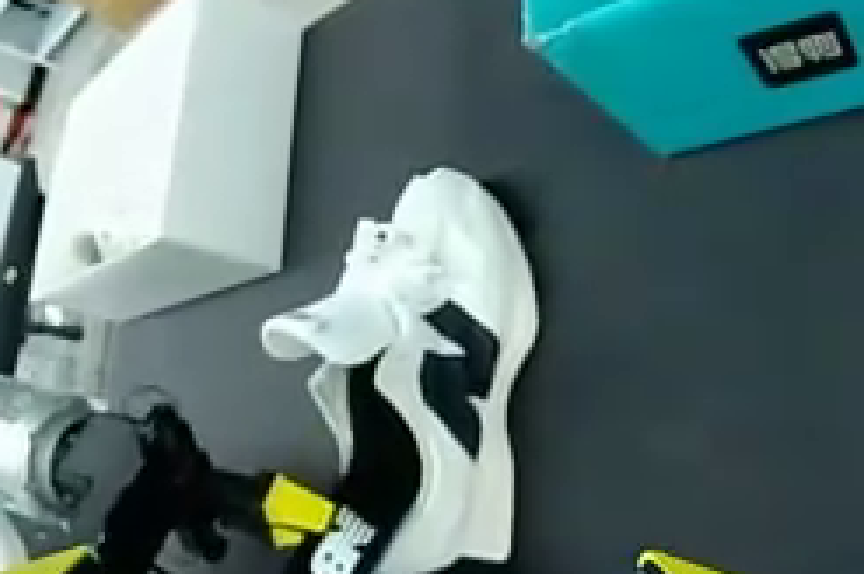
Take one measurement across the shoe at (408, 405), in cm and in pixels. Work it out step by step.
True size ~ 23.5 cm
Opposite edges: (390, 223), (425, 572)
Apparent size = sqrt((425 - 390)**2 + (572 - 223)**2) = 351 px
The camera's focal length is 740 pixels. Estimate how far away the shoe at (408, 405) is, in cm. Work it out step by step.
Distance = focal length * true size / apparent size = 740 * 23.5 / 351 = 49.5 cm
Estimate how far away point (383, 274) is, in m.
0.488
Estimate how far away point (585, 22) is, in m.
0.329
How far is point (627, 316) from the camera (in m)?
0.453
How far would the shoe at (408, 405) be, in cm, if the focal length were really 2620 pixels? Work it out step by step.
Distance = focal length * true size / apparent size = 2620 * 23.5 / 351 = 175.4 cm
